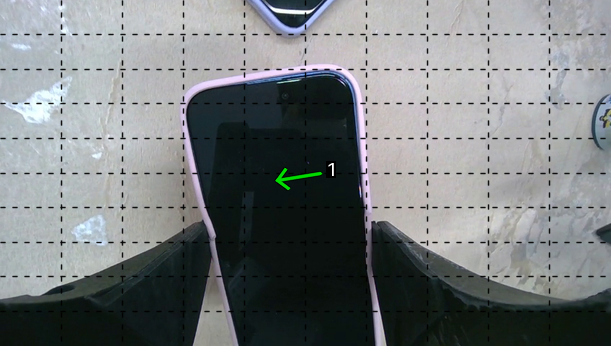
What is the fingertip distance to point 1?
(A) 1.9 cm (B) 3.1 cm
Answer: (B)
